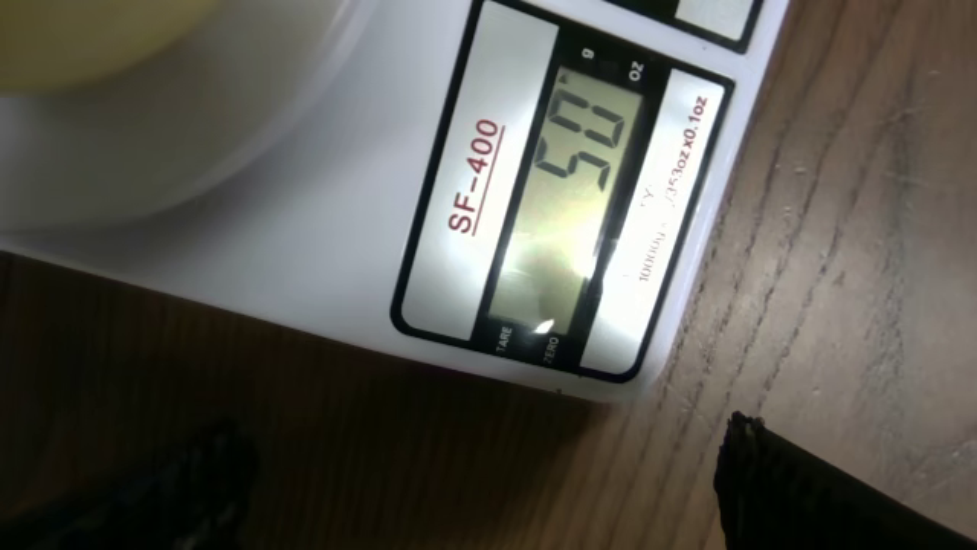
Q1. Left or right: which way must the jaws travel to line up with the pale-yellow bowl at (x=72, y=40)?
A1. left

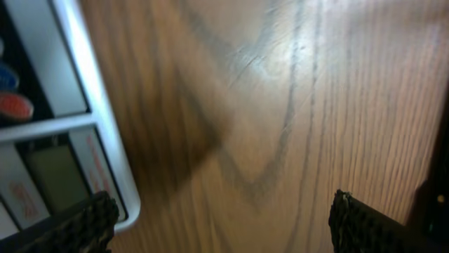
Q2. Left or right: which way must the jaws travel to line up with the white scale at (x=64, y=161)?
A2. left

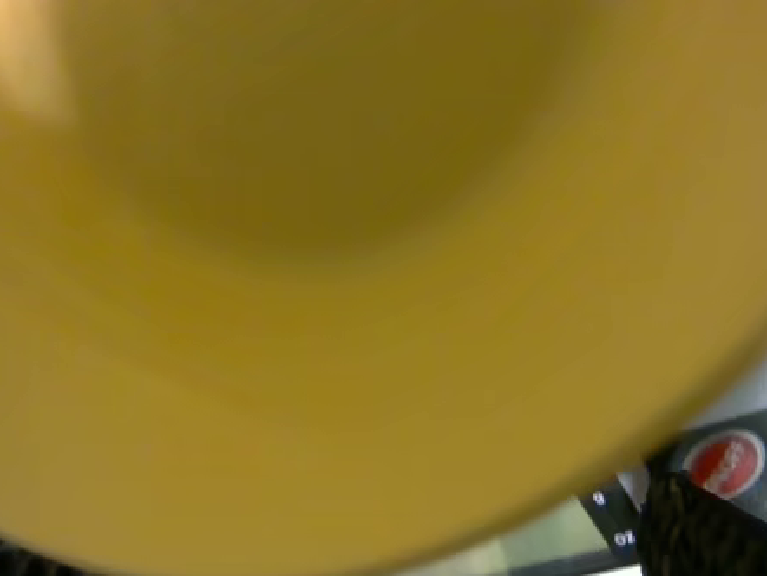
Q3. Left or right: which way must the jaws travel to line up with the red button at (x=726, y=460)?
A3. right

